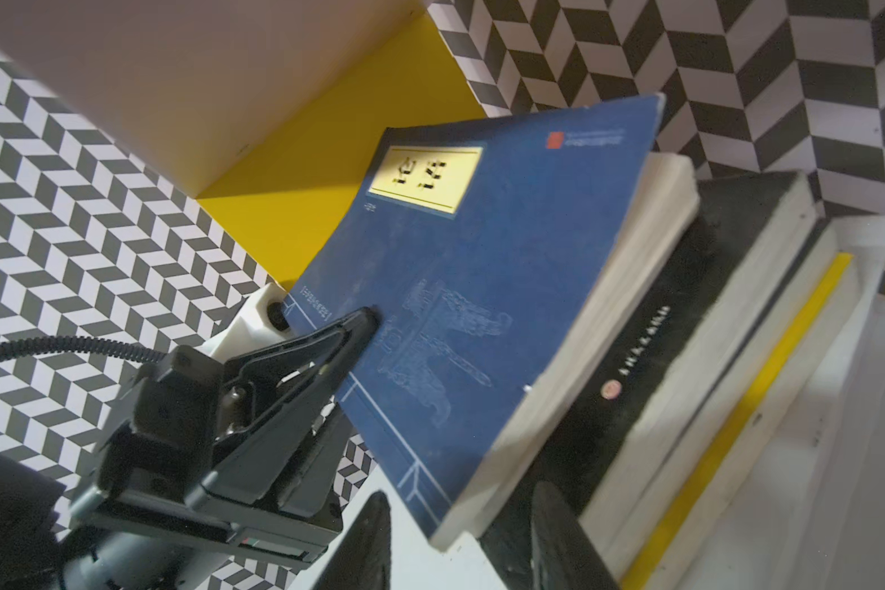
- In the gripper's camera frame: up or down to point at the navy yellow-labelled paperback book @ (501, 245)? Reply in plain English.
- Go up.
- In the wrist-mounted camera's picture, how far above or below the tool's aim does the yellow label appear? Reply in plain English.
- Looks like 1.7 in up.
- Which side of the fingers is the navy yellow-labelled paperback book @ (501, 245) on, and how far over? Reply in plain English.
- 1.2 in to the right, approximately.
- Give the lateral move that would center the gripper on the black book @ (653, 340). Reply in plain English.
- I'd say 3.1 in to the right.
